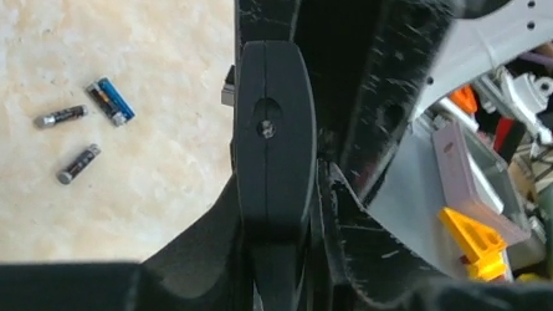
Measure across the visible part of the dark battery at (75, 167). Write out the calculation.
Actual span ~ 4.3 cm
Edges: (59, 182), (99, 147)
Apparent span = sqrt((99 - 59)**2 + (182 - 147)**2) = 53 px
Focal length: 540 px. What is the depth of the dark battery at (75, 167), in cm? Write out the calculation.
Depth = focal length * actual span / apparent span = 540 * 4.3 / 53 = 43.8 cm
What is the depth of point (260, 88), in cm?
9.9
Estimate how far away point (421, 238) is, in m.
0.777
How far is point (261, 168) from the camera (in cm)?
9.7
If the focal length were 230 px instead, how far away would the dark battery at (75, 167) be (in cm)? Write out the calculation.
Depth = focal length * actual span / apparent span = 230 * 4.3 / 53 = 18.7 cm
